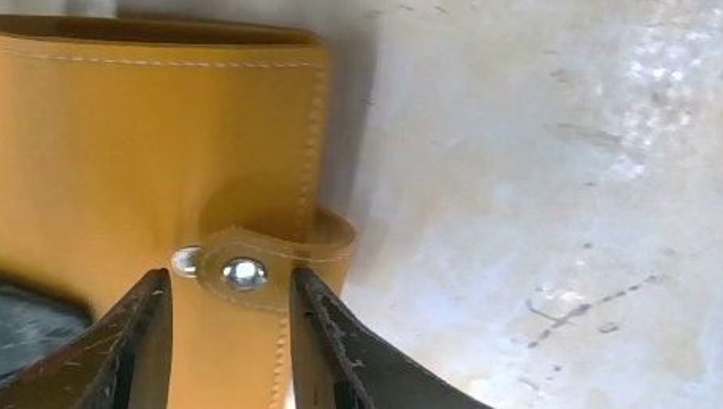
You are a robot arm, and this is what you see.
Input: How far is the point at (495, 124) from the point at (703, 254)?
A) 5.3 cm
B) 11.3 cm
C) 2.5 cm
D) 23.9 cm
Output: A
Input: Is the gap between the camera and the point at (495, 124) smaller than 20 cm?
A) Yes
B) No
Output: A
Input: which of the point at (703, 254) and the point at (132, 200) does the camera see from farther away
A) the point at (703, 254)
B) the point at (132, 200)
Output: A
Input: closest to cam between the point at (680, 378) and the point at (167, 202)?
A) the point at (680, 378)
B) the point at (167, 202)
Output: B
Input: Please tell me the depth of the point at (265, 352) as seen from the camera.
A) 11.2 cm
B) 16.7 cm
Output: B
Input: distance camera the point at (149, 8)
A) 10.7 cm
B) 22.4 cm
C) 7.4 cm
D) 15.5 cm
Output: D
